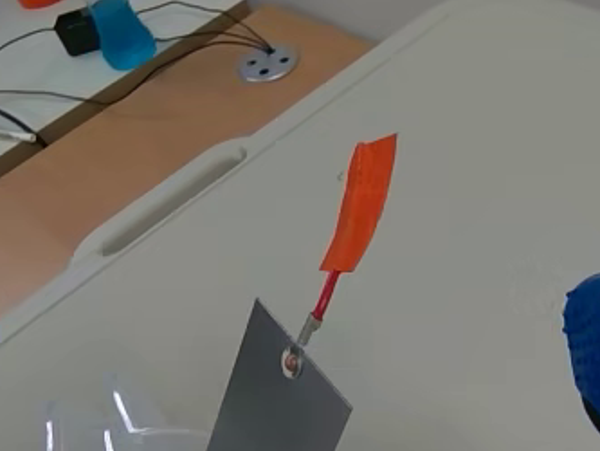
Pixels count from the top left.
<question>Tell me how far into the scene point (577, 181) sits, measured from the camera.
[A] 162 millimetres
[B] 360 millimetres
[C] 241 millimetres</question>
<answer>[B] 360 millimetres</answer>
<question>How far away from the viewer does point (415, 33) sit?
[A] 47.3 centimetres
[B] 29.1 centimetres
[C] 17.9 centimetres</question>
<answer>[A] 47.3 centimetres</answer>
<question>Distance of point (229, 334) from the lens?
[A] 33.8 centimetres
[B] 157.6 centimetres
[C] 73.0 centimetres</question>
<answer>[A] 33.8 centimetres</answer>
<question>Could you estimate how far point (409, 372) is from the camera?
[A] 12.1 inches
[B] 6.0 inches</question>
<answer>[A] 12.1 inches</answer>
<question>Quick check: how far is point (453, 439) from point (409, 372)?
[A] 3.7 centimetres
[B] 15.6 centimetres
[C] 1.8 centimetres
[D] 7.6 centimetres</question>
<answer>[A] 3.7 centimetres</answer>
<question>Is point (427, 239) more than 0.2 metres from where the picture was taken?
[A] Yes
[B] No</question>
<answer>[A] Yes</answer>
